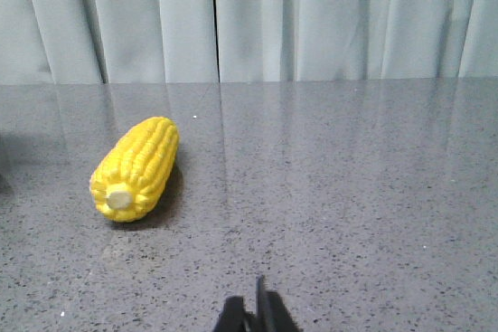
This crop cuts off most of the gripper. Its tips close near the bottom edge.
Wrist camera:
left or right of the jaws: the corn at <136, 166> Left, that's it.
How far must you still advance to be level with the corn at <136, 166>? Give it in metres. Approximately 0.197 m.
